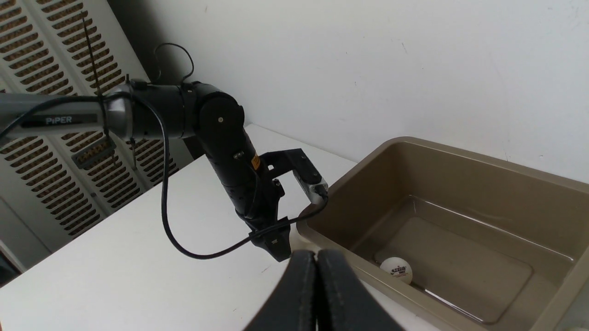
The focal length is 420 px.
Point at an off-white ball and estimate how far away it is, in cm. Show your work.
Location: (395, 265)
Opposite edges: (384, 260), (412, 275)
Size in pixels = √((412 − 384)² + (275 − 260)²) = 32 px
Physical size ≈ 3.9 cm
Distance from the camera = focal length × physical size ÷ size in pixels = 420 × 3.9 ÷ 32 = 51.2 cm
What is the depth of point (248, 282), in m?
0.608
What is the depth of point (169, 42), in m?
1.108
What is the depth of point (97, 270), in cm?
71.7
